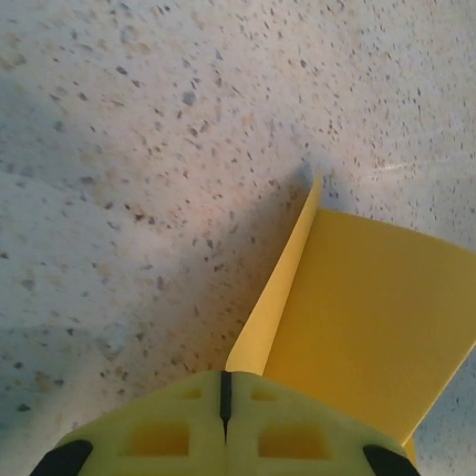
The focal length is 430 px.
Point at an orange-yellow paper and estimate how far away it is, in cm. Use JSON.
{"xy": [372, 310], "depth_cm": 13.5}
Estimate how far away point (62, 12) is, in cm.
10.1
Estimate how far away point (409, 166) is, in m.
0.230
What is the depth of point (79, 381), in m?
0.101
